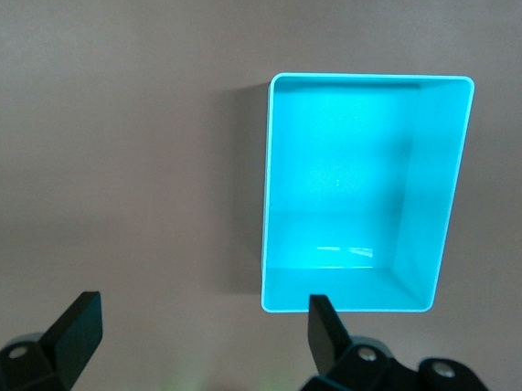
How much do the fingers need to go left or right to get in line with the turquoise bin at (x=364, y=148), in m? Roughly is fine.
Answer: 0.21 m right
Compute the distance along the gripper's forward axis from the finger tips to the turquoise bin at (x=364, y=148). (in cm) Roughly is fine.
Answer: around 37 cm
